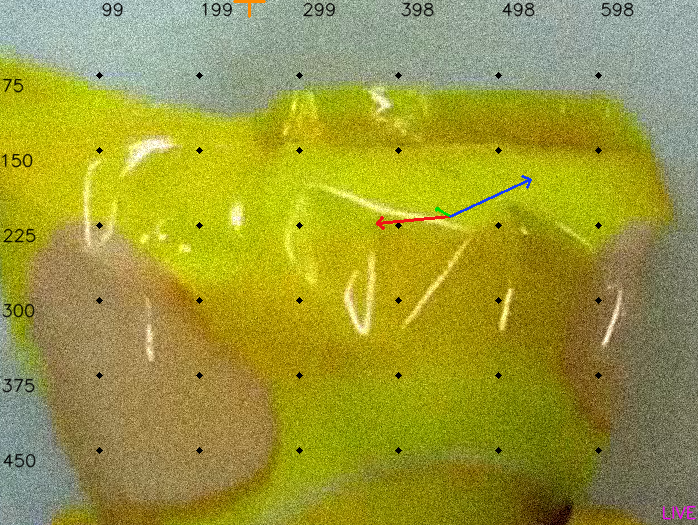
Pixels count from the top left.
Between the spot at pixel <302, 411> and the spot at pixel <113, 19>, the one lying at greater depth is the spot at pixel <113, 19>.
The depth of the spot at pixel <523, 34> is 0.097 m.
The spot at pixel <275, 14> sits 0.116 m from the camera.
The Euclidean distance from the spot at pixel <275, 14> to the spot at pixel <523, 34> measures 0.065 m.
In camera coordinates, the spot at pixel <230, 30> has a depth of 0.117 m.
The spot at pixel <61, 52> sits 0.101 m from the camera.
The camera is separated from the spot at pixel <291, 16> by 0.115 m.
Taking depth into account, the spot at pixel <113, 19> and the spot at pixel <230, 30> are 0.033 m apart.
